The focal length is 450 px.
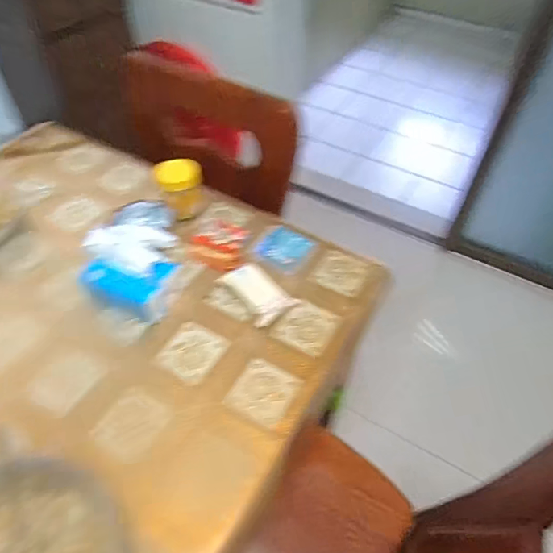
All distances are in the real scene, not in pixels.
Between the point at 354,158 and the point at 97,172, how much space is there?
5.396 feet

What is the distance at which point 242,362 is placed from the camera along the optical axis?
631mm

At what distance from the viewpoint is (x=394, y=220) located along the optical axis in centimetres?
204.9

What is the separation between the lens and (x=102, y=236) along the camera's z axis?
26.10 inches

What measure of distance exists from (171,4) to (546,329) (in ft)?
6.117

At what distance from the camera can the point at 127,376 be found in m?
0.610

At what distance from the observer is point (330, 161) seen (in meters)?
2.382

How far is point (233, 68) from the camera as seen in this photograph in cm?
174.2

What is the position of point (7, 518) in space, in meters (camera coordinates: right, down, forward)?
(-0.278, 0.251, 0.463)

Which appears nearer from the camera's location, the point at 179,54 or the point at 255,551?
the point at 255,551

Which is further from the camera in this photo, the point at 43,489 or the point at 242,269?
the point at 242,269

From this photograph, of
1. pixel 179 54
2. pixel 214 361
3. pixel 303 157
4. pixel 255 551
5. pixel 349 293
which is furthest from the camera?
pixel 303 157

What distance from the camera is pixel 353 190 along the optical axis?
82.65 inches

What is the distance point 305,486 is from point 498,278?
138.2cm

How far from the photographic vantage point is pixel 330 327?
65.9 centimetres

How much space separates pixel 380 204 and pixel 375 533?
151.7 cm

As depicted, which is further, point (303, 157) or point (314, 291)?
point (303, 157)

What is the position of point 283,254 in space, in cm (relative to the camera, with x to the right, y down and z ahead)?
(1.1, -3.6, 73.7)

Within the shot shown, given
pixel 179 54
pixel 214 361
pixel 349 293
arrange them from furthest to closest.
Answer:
1. pixel 179 54
2. pixel 349 293
3. pixel 214 361

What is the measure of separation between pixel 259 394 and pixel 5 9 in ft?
5.246

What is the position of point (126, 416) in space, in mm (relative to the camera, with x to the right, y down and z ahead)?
(-192, 179, 572)

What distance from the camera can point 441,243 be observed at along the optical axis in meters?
1.951

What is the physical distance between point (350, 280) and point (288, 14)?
1324 millimetres
